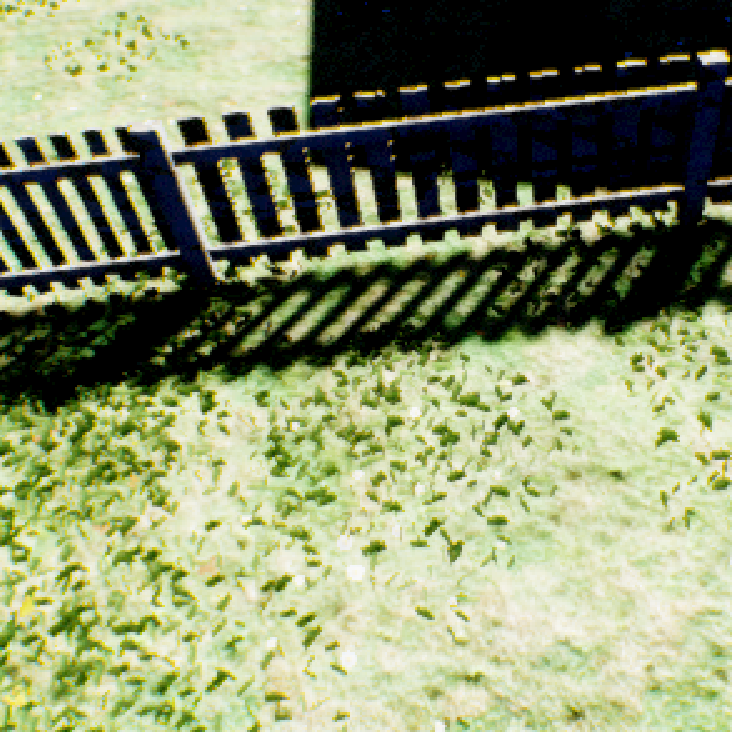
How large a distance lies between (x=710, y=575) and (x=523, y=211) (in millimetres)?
2761

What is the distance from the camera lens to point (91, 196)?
5.41 meters

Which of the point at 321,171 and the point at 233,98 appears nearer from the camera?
the point at 321,171

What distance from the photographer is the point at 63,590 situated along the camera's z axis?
447cm

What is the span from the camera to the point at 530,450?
454 centimetres

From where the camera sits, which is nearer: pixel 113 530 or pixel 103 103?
pixel 113 530

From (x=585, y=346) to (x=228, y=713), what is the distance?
2.83 metres

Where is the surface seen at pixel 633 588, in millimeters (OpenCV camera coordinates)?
(1336, 1092, 3916)

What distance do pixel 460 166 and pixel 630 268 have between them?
1.37m

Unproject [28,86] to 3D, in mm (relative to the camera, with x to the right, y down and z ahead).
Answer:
(-3326, -2847, 8391)

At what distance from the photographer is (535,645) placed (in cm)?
384

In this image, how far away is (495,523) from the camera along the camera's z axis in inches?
168

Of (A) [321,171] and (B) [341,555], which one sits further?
(A) [321,171]

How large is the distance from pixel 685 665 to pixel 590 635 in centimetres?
45

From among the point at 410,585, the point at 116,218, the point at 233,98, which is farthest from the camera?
the point at 233,98

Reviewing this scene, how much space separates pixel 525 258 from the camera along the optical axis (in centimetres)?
559

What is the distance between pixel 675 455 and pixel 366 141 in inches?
107

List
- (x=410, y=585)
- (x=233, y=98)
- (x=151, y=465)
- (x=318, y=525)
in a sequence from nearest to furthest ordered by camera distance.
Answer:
1. (x=410, y=585)
2. (x=318, y=525)
3. (x=151, y=465)
4. (x=233, y=98)

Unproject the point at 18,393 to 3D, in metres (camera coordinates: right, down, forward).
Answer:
(-2.16, 0.14, 5.52)

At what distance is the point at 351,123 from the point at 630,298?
322 centimetres

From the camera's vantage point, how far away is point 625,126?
504cm

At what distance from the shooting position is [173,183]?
5237 mm

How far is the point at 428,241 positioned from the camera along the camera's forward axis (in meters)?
5.75
